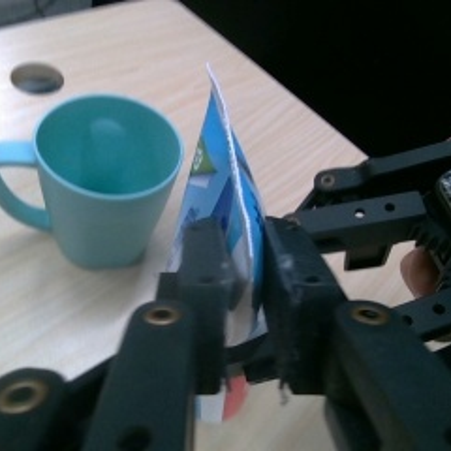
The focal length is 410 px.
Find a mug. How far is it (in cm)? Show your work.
Pixel: (104, 177)
Edges: (42, 230), (140, 103)
Span in the image = √((140 − 42)² + (230 − 103)²) = 160 px
Physical span ≈ 11.2 cm
Distance = focal length × physical span / span in the image = 410 × 11.2 / 160 = 28.7 cm
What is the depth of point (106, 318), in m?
0.28
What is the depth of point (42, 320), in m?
0.27
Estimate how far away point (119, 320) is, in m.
0.29
